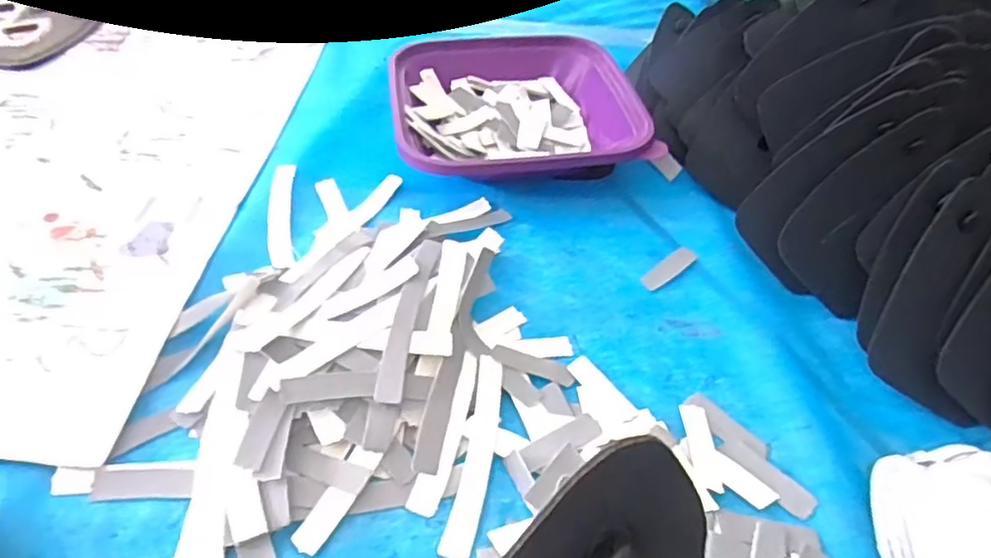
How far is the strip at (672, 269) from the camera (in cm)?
41.0
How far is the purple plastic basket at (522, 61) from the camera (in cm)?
50.2
